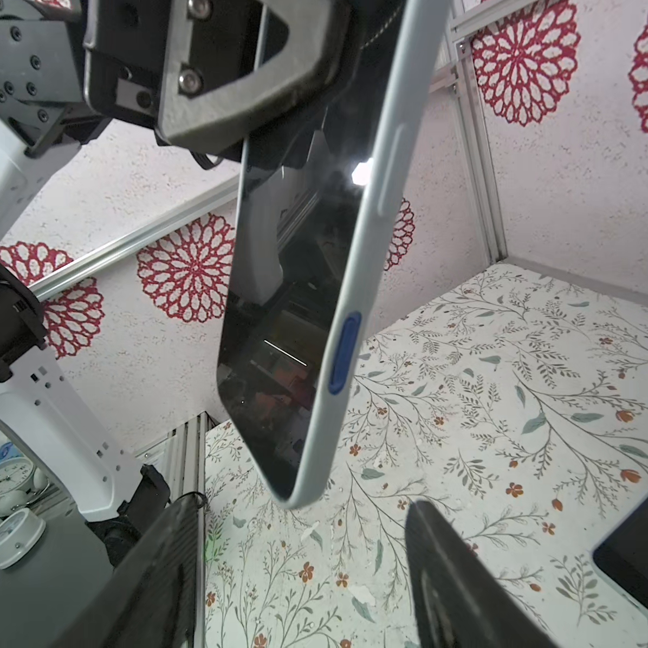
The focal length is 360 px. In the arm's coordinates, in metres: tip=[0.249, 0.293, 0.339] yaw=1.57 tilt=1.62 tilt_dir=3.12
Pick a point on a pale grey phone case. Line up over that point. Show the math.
Pale grey phone case: pixel (374, 223)
Going straight down, the gripper lands: below the image
Error right in the image ~ 0.043 m
Error up in the image ~ 0.016 m
Image right, in the arm's axes = (cos(yaw), sin(yaw)) = (cos(1.57), sin(1.57)) = (0.001, 1.000)
Image up, in the arm's axes = (-sin(yaw), cos(yaw)) = (-1.000, 0.001)
Move = error right * image right + error up * image up = 0.043 * (0.001, 1.000) + 0.016 * (-1.000, 0.001) = (-0.016, 0.043) m
Goal = tip + move = (0.249, 0.293) + (-0.016, 0.043) = (0.233, 0.336) m
Length of the move = sqrt((-0.016)**2 + 0.043**2) = 0.046 m
Lined up to begin with (within 0.02 m)? 0.046 >= 0.02, so no
